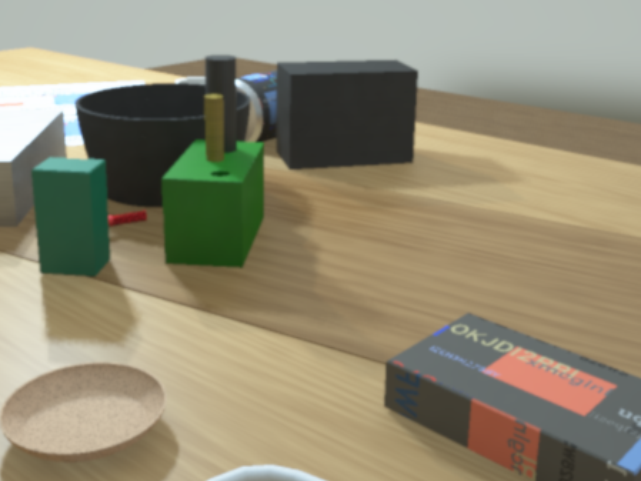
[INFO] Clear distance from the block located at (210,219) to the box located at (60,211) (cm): 3.6 cm
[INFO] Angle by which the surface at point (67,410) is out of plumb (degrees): 90°
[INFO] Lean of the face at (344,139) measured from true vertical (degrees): 0°
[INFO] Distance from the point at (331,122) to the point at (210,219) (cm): 23.7 cm
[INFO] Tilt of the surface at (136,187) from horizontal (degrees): 75°
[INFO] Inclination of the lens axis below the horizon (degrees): 22°
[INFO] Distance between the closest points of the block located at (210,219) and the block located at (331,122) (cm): 12.4 cm
